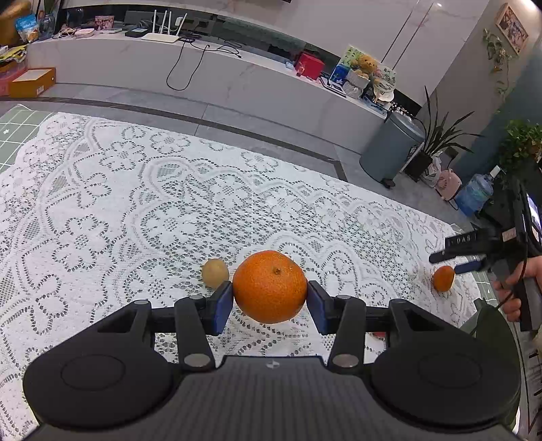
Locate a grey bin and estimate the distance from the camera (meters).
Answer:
(390,149), 1.309 meters

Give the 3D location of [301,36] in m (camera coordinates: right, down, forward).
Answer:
(0.183, -1.141, 1.205)

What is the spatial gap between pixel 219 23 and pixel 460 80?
5.916ft

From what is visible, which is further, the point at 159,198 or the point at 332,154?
the point at 332,154

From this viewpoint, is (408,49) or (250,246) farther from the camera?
(408,49)

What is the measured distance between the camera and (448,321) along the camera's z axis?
32.1 cm

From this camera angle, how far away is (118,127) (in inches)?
12.72

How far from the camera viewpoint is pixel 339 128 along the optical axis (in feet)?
4.721

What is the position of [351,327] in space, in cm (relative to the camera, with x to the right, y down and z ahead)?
(2.7, 3.5, 7.8)

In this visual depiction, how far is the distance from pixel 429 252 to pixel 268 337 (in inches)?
14.57

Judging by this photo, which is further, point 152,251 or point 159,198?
point 159,198

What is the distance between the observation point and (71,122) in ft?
0.956

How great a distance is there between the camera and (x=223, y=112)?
129.3cm

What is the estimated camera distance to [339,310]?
10.5 cm

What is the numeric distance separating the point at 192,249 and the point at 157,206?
68 millimetres

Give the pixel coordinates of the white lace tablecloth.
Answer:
(119,210)

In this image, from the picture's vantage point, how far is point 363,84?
1333mm

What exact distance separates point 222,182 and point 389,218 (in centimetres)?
30.5

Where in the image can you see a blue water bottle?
(474, 195)

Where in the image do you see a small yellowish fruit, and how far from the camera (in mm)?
[215, 272], 221 mm

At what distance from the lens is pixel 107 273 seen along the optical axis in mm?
197
